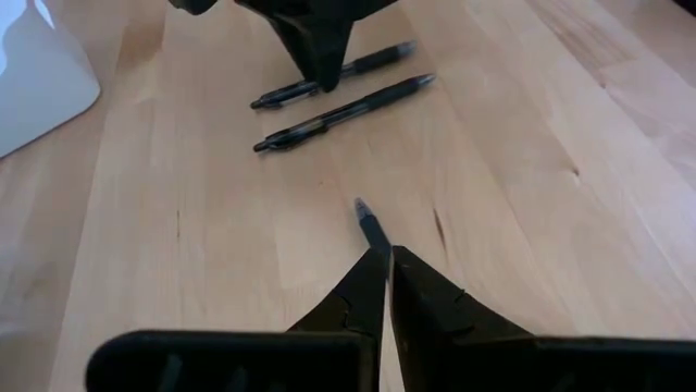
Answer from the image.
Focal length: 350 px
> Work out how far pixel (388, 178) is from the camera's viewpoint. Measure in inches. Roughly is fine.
Around 9 in.
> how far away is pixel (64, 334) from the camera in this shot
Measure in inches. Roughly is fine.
I'd say 8 in.
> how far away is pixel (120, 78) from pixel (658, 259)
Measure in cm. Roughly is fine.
Somewhere around 44 cm.
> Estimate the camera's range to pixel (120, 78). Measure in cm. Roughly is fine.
Its depth is about 34 cm.
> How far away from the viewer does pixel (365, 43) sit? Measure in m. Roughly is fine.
0.30 m, roughly.
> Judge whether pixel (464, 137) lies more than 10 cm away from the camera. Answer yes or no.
Yes.
